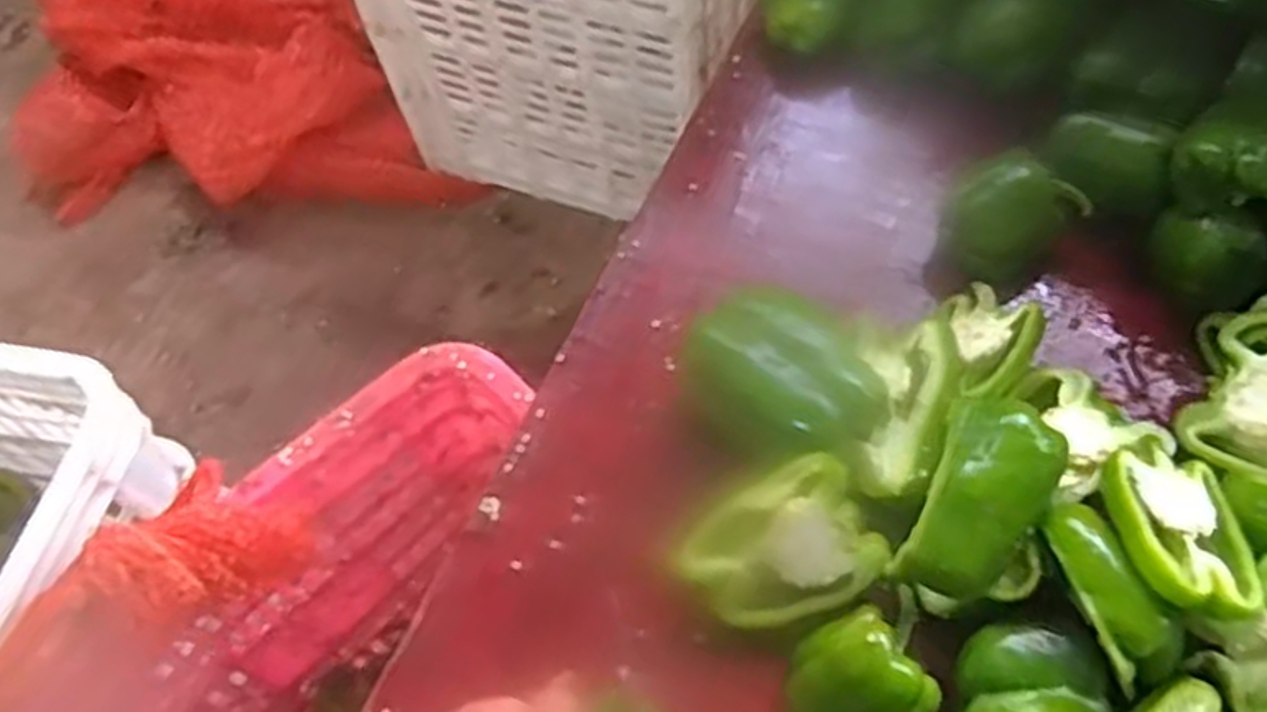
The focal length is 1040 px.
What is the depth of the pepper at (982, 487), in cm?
51.3
